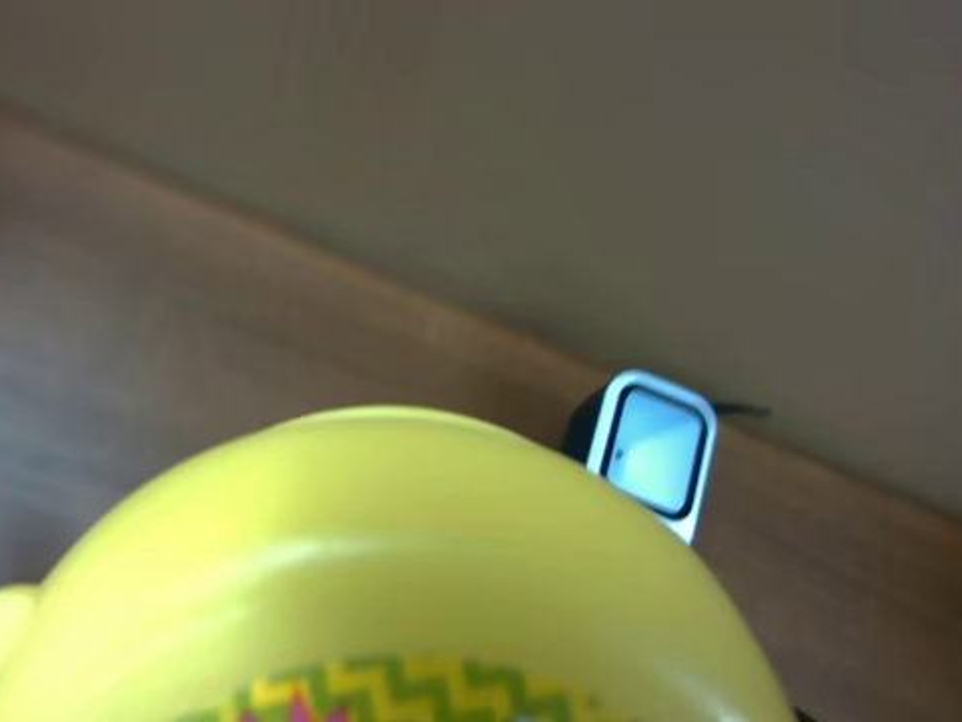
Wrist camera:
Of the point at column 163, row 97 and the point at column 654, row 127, the point at column 163, row 97 is lower.
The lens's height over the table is 42.8 cm.
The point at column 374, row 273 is 0.0 cm above the table.
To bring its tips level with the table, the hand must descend 33.2 cm.
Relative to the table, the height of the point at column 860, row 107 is 26.9 cm.
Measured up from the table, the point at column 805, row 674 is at 0.0 cm.
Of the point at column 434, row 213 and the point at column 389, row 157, the point at column 389, row 157 is higher.
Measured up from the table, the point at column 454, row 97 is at 16.7 cm.
